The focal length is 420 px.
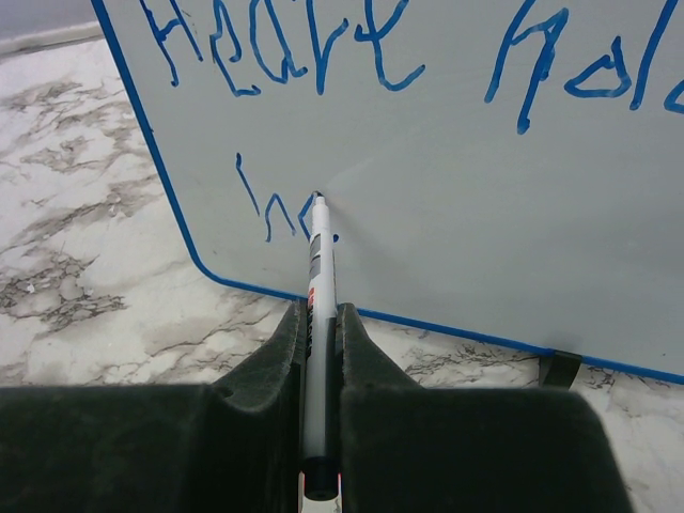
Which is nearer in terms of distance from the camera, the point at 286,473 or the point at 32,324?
the point at 286,473

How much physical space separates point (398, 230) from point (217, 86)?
0.10m

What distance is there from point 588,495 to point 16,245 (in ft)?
1.43

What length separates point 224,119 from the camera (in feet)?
0.62

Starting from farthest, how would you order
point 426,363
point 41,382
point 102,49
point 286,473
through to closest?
point 102,49, point 41,382, point 426,363, point 286,473

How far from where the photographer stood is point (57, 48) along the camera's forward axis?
18.69 inches

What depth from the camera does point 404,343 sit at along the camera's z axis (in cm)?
25.5

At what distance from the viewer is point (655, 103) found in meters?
0.13

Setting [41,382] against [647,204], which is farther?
[41,382]

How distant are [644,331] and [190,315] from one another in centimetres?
26.4

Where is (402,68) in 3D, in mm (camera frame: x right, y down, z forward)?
(20, -69, 150)

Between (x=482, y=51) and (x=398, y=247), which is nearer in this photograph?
(x=482, y=51)

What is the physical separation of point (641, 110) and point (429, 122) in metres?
0.07

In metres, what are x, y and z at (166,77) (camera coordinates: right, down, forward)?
(-0.080, -0.082, 0.186)

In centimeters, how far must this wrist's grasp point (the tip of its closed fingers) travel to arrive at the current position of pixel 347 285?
8.7

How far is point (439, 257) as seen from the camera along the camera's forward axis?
0.661ft

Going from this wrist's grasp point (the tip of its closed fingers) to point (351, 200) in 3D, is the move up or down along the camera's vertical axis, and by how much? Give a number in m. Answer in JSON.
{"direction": "up", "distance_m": 0.047}

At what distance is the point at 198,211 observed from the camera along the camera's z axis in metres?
0.24

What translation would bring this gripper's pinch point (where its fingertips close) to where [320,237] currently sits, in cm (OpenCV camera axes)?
(-0.4, -2.8, 2.1)

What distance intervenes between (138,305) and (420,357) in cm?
20.3

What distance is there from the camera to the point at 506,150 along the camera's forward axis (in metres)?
0.16

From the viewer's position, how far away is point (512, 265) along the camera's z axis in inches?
7.51

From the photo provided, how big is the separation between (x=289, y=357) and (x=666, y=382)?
22.7cm

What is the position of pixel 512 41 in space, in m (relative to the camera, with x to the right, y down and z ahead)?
(0.054, -0.070, 0.133)

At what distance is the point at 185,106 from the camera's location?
7.58 inches

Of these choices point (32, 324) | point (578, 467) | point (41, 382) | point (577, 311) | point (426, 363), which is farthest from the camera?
point (32, 324)

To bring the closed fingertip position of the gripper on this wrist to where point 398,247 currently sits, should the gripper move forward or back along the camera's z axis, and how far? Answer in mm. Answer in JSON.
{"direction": "forward", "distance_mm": 57}
